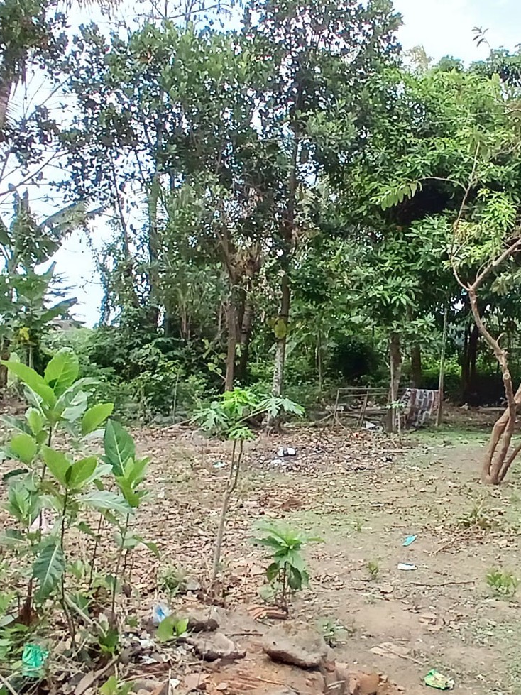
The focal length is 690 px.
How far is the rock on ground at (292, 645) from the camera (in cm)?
269.3
